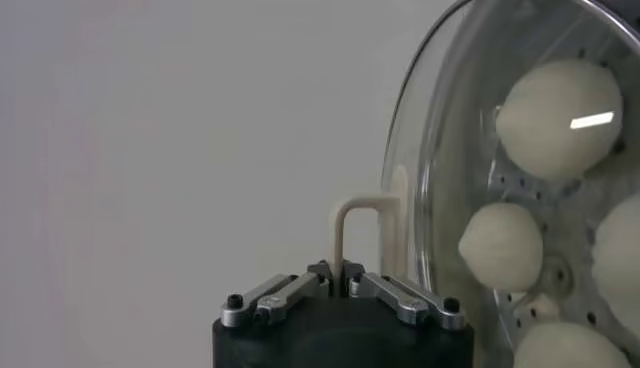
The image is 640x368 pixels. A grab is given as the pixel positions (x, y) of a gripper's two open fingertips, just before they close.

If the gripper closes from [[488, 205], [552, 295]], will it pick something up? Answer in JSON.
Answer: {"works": true}

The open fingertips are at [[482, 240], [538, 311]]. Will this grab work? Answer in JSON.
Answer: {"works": true}

